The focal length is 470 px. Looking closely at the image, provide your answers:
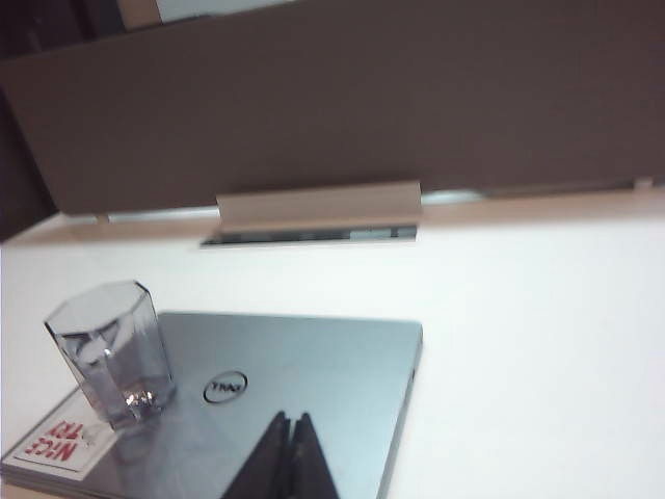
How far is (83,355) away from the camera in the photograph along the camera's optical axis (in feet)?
1.164

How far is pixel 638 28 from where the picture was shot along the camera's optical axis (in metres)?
0.590

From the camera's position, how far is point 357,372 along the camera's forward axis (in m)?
0.417

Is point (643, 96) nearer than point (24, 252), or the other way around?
point (643, 96)

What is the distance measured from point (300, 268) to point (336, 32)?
0.346 m

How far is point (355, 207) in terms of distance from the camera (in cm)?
79.0

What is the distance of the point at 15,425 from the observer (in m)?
0.463

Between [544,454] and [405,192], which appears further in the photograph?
[405,192]

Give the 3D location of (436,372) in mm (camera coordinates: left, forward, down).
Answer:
(-89, 429, 113)

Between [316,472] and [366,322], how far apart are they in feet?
1.330

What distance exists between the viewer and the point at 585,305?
480 mm

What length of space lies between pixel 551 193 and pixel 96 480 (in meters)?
0.698

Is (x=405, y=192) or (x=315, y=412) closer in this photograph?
(x=315, y=412)

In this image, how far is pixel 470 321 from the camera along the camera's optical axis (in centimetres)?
48.7

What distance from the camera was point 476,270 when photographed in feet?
1.897

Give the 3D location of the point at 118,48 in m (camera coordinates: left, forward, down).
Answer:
(0.368, 0.797, -0.335)

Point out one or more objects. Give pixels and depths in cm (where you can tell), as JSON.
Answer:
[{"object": "laptop", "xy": [312, 385], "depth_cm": 41.3}, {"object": "water cup", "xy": [109, 351]}]

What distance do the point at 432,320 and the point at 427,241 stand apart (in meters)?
0.193
